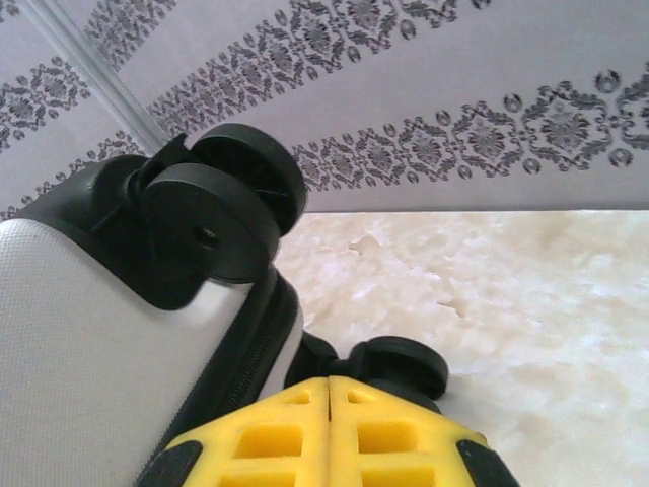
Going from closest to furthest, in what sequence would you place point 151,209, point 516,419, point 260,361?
point 151,209, point 260,361, point 516,419

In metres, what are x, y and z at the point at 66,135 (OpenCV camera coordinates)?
(-0.415, -0.180, 0.634)

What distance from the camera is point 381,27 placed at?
314 mm

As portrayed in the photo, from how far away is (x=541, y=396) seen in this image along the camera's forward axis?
22.5 centimetres

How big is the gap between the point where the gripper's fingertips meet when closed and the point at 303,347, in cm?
16.7

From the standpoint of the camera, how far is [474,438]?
0.210 feet

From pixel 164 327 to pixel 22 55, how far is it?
0.665 m

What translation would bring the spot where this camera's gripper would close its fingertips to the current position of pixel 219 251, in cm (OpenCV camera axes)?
(-4.3, -3.4, 6.7)

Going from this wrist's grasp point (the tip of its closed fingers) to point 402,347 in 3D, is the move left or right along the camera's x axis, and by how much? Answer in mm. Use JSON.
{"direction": "right", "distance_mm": 45}

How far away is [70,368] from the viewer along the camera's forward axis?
0.420 feet

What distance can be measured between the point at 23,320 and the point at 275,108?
0.397 meters

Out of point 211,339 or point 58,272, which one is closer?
point 58,272

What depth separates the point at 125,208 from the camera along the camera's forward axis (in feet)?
0.527

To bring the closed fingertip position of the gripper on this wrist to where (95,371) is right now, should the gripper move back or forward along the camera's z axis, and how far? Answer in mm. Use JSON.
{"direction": "forward", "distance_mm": 40}

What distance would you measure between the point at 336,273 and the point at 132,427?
0.306 meters

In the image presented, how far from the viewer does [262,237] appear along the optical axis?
15.2cm

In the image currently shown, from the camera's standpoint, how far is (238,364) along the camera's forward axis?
177 mm

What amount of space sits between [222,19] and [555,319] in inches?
16.39

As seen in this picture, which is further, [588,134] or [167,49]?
[167,49]

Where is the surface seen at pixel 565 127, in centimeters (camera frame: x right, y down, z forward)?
(17.2, -8.6, 28.2)

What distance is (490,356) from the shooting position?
0.260 metres

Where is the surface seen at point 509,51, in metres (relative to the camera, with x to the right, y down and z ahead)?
(0.126, -0.134, 0.269)

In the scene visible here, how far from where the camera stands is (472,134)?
33.2 cm

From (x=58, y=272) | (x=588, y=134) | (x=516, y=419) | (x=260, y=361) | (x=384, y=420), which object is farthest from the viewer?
(x=588, y=134)

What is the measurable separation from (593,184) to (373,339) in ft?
0.674

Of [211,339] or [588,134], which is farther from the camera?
[588,134]

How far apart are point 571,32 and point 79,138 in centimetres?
68.5
